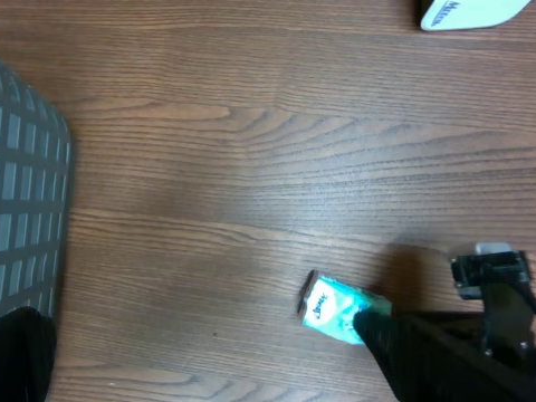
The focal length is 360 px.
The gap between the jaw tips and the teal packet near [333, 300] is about 0.278 metres.
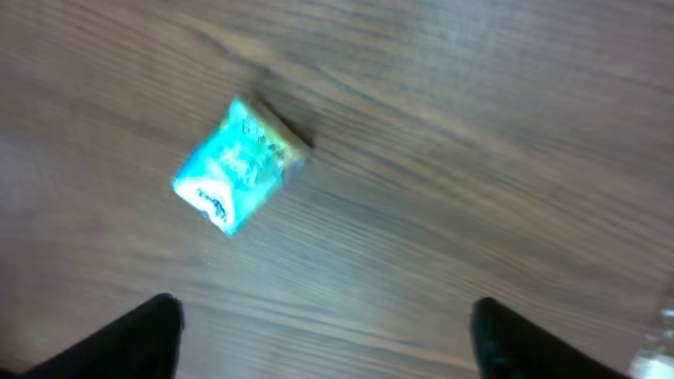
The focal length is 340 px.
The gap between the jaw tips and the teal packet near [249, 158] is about 0.120 metres.
